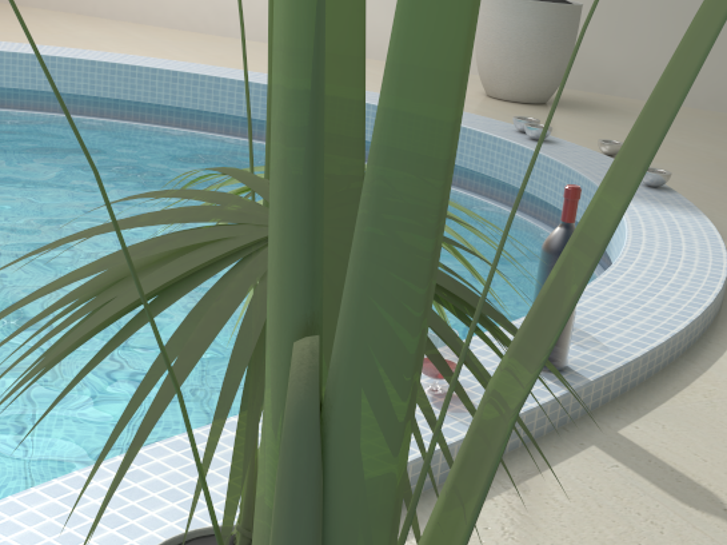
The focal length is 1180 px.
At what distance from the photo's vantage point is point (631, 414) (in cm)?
276

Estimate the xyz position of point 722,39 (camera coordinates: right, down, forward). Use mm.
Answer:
(2467, -1600, 8050)

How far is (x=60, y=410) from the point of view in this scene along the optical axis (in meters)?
3.07

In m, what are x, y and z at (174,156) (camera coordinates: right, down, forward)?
(-0.96, -0.59, 6.07)

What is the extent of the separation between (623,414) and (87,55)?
483cm

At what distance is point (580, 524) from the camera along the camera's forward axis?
7.28 feet

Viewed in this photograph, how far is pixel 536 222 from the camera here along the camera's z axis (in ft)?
18.2

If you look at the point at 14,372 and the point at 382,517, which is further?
the point at 14,372

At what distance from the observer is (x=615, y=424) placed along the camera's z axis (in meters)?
2.70

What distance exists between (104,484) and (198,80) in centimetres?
485

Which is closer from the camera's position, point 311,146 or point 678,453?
point 311,146

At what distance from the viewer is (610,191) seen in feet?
1.06

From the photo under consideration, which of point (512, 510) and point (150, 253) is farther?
point (512, 510)

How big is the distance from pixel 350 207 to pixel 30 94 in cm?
680

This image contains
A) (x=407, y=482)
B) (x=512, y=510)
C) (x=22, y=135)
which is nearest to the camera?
(x=407, y=482)

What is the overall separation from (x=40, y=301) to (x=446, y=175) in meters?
3.73

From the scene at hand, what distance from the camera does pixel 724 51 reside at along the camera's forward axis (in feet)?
26.5

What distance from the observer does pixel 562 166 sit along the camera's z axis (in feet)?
17.3

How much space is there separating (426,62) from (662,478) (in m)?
2.34

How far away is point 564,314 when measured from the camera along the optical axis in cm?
32

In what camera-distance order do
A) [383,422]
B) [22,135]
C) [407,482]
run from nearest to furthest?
[383,422] < [407,482] < [22,135]

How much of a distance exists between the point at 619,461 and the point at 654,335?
0.66 metres

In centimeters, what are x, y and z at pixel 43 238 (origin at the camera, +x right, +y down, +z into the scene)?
(-120, -13, 449)
